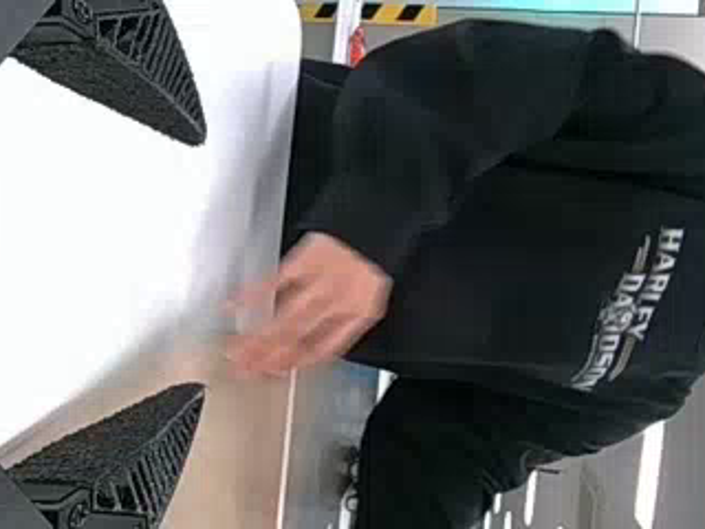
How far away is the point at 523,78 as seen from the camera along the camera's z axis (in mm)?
504

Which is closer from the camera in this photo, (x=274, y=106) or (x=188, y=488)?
(x=188, y=488)

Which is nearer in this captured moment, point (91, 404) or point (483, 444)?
point (91, 404)

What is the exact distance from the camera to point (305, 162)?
63.2 cm

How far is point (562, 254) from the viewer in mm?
568

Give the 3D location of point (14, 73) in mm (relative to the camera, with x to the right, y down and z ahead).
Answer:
(-164, -93, 246)

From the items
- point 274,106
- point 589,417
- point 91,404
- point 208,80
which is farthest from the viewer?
point 589,417

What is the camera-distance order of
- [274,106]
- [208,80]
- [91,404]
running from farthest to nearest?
1. [274,106]
2. [208,80]
3. [91,404]

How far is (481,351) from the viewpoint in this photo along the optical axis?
1.985 feet

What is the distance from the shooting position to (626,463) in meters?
4.13

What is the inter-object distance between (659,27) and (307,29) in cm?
150.9

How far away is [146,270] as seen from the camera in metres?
0.35

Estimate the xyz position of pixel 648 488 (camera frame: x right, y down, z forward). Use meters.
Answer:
(2.332, 1.765, 3.539)

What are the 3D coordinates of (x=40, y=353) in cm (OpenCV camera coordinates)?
(-17.1, 4.9, 27.7)

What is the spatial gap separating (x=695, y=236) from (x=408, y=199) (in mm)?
371

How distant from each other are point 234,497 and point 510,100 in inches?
20.64

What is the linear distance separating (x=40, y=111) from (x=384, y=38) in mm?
2081

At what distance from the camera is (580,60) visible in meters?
0.51

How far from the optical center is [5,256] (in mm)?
249

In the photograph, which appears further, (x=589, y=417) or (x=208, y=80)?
(x=589, y=417)

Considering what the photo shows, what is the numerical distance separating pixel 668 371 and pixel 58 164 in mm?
686

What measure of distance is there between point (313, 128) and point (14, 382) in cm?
46.1

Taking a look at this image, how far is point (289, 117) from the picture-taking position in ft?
1.84
